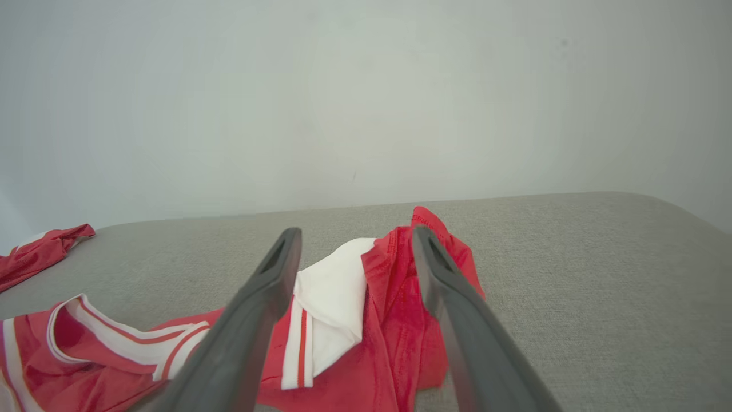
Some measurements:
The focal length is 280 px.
The camera's distance to the garment @ (366, 320) comes out to 20.6 cm.
In camera coordinates, pixel (647, 170) has a depth of 49.2 cm.
Ranking pixel (106, 288) and pixel (233, 55) by depth, the farther comes out as pixel (233, 55).
Of pixel (377, 347) and pixel (514, 251), the one sitting further away is pixel (514, 251).
As the crow flies, the garment @ (366, 320) to pixel (647, 170) is 61.0 cm.
The distance from the camera to pixel (218, 31) is 50.8 cm.
The camera's distance to pixel (176, 230) comes out to 46.4 cm.
